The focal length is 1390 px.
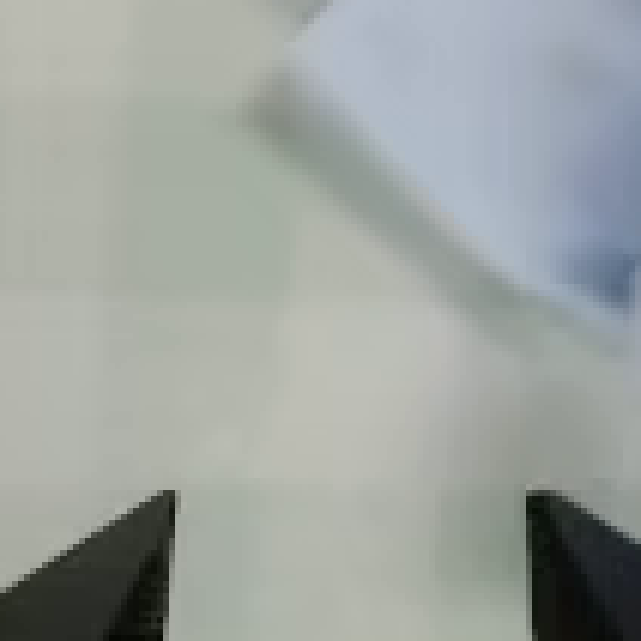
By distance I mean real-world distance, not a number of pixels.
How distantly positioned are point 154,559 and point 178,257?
144 millimetres

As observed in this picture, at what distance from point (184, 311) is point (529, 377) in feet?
0.269

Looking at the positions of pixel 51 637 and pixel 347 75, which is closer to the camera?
pixel 51 637

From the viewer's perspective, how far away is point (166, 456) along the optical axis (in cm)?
31.8

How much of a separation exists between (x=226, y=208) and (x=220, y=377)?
39 millimetres

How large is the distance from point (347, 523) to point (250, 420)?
3.4cm

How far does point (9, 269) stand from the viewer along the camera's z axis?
306mm

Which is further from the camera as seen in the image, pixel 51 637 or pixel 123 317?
pixel 123 317

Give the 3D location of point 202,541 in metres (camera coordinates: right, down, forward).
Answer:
(-0.027, 0.051, 0.322)

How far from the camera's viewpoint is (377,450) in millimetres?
324

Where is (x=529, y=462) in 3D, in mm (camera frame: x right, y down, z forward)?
(49, 34, 328)

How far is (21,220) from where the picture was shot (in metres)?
0.305

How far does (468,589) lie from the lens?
13.04 inches

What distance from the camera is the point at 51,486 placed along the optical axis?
1.038 feet

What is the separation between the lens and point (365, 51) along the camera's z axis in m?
0.309

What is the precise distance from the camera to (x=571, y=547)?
17.4 centimetres

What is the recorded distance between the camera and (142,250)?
31.0cm

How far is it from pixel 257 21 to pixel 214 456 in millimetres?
99

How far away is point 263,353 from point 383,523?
1.95 inches

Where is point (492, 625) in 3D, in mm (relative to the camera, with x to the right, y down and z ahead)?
(41, 73, 333)
